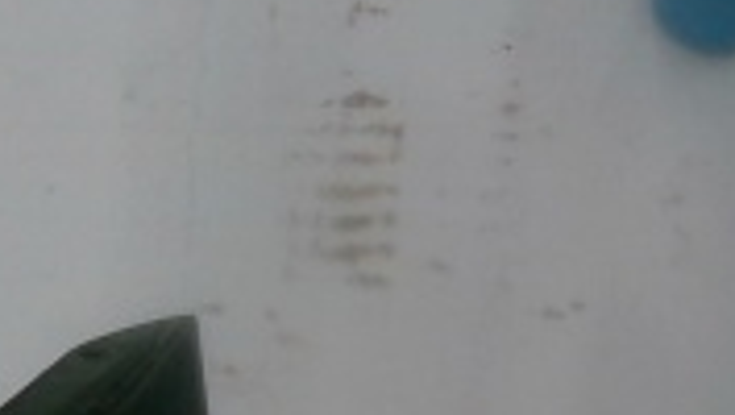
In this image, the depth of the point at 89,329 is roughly thirty-six centimetres.
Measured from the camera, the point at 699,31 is thirty-one centimetres away.
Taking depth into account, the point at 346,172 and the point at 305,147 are two centimetres apart.
